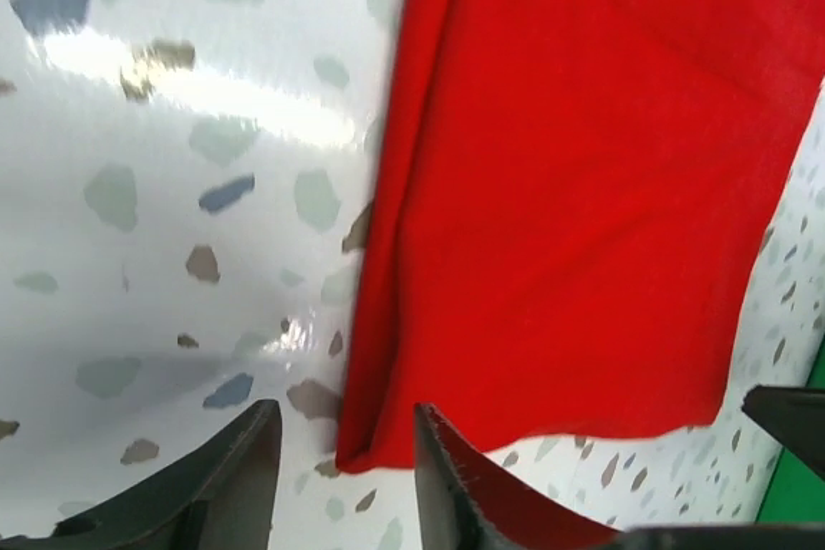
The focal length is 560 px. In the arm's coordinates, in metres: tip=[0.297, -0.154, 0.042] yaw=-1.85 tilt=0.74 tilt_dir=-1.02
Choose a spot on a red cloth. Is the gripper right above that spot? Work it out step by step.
Red cloth: at (593, 132)
Where the gripper would land: (291, 368)
Offset right in the image: about 0.124 m
Offset up in the image: about 0.072 m
Image right, in the arm's axes = (cos(yaw), sin(yaw)) = (cos(-1.85), sin(-1.85)) = (-0.276, -0.961)
Image up, in the arm's axes = (-sin(yaw), cos(yaw)) = (0.961, -0.276)
Move = offset right * image right + offset up * image up = 0.124 * (-0.276, -0.961) + 0.072 * (0.961, -0.276) = (0.035, -0.139) m
Goal = tip + move = (0.297, -0.154) + (0.035, -0.139) = (0.332, -0.293) m
Distance to move = sqrt(0.035^2 + (-0.139)^2) = 0.143 m
Lined up (within 0.02 m)? 0.143 >= 0.02, so no
